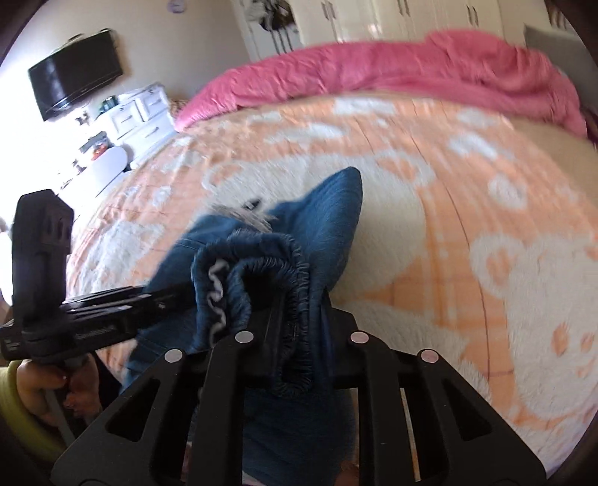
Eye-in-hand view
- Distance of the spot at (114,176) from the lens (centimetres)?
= 103.3
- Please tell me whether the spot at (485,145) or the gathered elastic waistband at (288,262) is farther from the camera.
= spot at (485,145)
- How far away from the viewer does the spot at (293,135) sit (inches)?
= 17.1
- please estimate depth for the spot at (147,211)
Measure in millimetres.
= 375
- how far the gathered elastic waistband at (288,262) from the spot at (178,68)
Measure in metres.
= 2.583
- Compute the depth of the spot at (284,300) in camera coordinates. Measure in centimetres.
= 10.6
